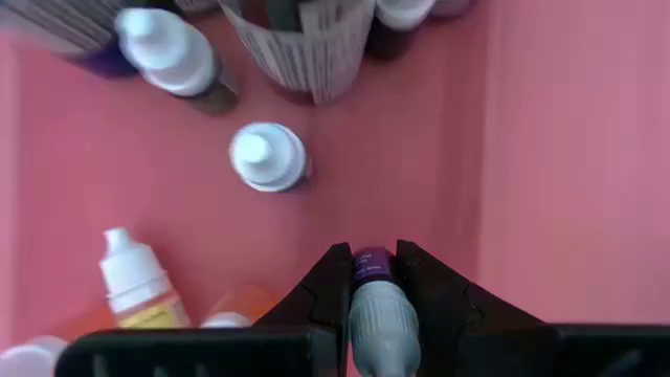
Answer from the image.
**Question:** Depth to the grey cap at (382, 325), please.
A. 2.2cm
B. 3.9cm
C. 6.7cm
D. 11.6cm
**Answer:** C

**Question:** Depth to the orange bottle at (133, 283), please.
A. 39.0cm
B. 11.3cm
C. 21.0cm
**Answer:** B

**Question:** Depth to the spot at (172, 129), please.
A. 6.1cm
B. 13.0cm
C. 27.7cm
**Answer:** B

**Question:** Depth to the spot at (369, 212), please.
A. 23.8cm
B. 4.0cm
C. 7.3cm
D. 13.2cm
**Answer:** D

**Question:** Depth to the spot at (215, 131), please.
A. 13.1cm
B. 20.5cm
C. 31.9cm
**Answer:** A

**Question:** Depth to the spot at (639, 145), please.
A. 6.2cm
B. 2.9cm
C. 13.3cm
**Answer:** C

